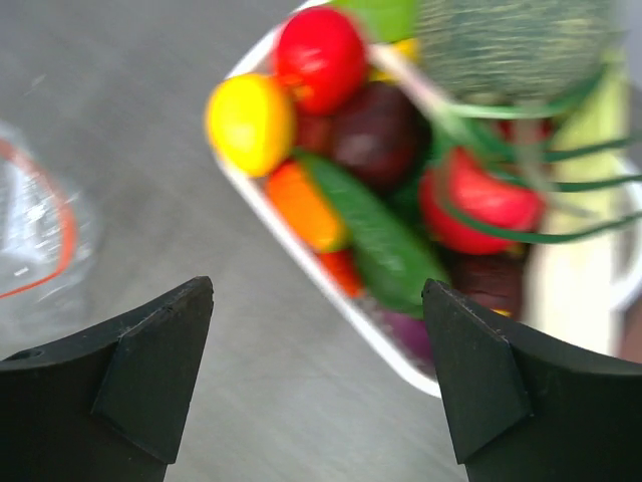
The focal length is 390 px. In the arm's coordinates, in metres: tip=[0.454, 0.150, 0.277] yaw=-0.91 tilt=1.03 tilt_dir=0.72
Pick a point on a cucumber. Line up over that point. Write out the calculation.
Cucumber: at (402, 256)
Going straight down, the gripper lands at: (339, 294)
Gap right in the image ≈ 0.045 m
Gap up in the image ≈ 0.023 m
Image right, in the arm's axes = (cos(yaw), sin(yaw)) = (cos(-0.91), sin(-0.91)) = (0.614, -0.790)
Image up, in the arm's axes = (-sin(yaw), cos(yaw)) = (0.790, 0.614)
Move = gap right × image right + gap up × image up = 0.045 × (0.614, -0.790) + 0.023 × (0.790, 0.614) = (0.046, -0.021) m
Target = tip + move = (0.454, 0.150) + (0.046, -0.021) = (0.500, 0.129) m
Length of the move = √(0.046² + (-0.021)²) = 0.051 m
Lined up before the move (within 0.02 m)? 0.051 ≥ 0.02, so no
